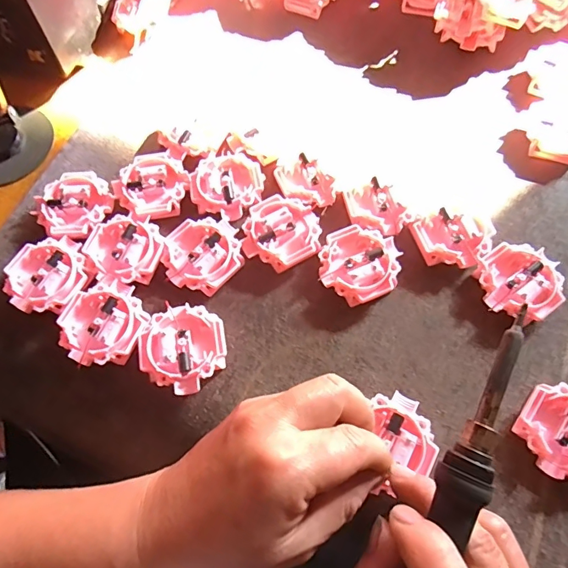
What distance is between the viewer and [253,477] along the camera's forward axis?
183mm

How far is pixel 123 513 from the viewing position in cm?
21.3

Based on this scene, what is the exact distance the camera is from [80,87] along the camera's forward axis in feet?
1.25

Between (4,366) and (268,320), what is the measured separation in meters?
0.18

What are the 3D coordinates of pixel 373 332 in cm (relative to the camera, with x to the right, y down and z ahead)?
(5.9, 3.2, 28.4)

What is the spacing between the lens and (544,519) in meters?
0.24

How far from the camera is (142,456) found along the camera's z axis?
273mm

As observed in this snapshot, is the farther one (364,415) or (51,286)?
(51,286)

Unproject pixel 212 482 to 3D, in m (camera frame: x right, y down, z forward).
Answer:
(-0.032, 0.088, 0.192)

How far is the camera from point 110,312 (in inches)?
10.90

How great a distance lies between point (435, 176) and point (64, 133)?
0.990 feet

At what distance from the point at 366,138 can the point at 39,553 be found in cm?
33.1

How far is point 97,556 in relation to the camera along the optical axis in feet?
0.66

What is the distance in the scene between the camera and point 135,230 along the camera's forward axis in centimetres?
30.2

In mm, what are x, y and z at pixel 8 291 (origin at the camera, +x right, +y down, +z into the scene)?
(-182, 5, 285)

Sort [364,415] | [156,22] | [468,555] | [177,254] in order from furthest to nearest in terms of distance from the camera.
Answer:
[156,22] > [177,254] > [364,415] > [468,555]

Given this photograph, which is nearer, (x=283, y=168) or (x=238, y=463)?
(x=238, y=463)

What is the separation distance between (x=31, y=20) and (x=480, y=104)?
365mm

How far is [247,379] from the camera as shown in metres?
0.27

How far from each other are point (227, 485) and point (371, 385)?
11.8 centimetres

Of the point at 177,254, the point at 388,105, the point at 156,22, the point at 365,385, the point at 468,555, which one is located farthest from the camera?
the point at 156,22

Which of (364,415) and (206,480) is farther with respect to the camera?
(364,415)

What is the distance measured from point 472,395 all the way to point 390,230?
0.12 meters
